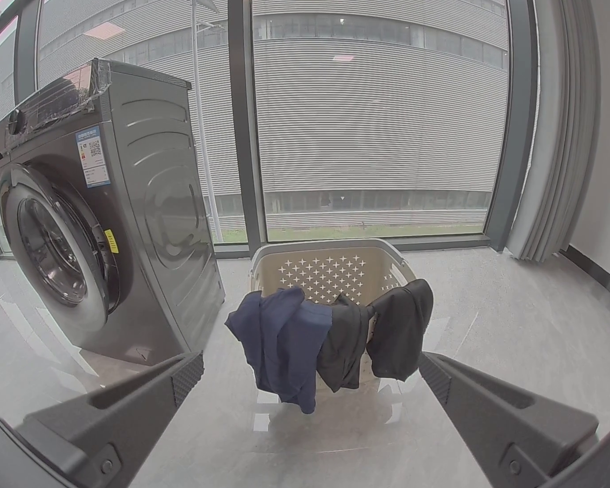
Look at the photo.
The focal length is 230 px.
What depth does the camera see pixel (x=106, y=152) at (mm)? A rough figure will do. Answer in a sentence.
Pixel (x=106, y=152) appears at a camera distance of 318 mm.
In this image, is pixel (x=113, y=80) over 200 mm away from the camera? Return a boolean.
True
Check whether the distance from the camera to pixel (x=265, y=270) is below 320 mm. Return a boolean.
False
Judging by depth only, is pixel (x=163, y=320) nearer to the viewer than pixel (x=327, y=155)? Return a boolean.
True
In this picture, how far from the camera is pixel (x=281, y=428) (mm)? A rough figure will do. Answer in a sentence.
The depth at pixel (x=281, y=428) is 498 mm.
